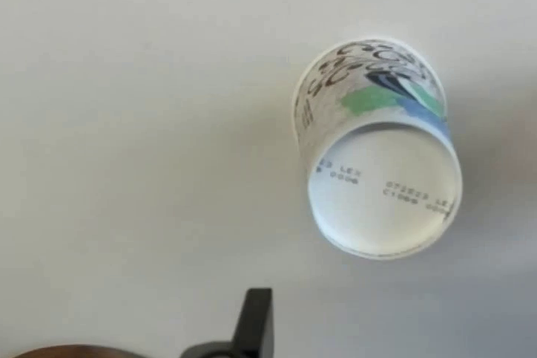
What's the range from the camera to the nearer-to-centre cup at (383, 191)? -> 8 in
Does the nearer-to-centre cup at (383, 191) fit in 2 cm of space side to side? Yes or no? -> no
